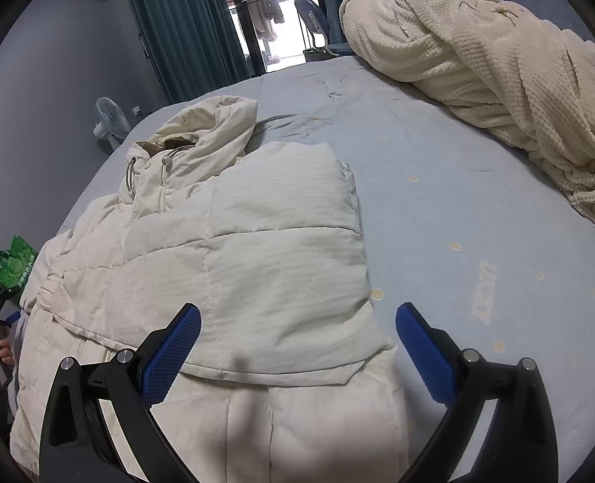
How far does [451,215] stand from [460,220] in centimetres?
1.3

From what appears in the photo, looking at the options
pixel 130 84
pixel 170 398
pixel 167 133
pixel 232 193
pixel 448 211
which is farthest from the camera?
pixel 130 84

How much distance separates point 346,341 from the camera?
0.489 feet

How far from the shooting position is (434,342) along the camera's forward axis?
0.07 meters

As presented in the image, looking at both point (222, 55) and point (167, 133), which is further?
point (222, 55)

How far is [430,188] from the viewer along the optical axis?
27.7 centimetres

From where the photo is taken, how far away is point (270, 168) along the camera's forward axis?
0.23m

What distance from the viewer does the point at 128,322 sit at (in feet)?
0.52

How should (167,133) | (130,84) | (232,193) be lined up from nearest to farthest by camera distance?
(232,193) → (167,133) → (130,84)

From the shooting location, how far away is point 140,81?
169.3 centimetres

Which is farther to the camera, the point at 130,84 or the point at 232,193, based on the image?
the point at 130,84

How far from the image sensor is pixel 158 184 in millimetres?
304

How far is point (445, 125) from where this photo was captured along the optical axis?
38.9 centimetres

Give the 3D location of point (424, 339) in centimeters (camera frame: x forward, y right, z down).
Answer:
(7.9, 5.0, 3.9)

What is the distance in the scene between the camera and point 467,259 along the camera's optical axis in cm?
20.3

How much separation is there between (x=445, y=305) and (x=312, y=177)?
0.17 m

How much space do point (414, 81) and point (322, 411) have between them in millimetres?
691

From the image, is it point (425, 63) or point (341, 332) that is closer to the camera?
point (341, 332)

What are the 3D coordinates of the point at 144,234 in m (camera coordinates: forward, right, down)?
(0.209, -0.156, -0.007)

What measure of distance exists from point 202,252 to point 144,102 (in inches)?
105.83

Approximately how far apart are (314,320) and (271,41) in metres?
3.46

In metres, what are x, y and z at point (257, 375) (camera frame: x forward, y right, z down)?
(0.139, -0.027, 0.088)

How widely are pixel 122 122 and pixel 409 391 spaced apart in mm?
2096
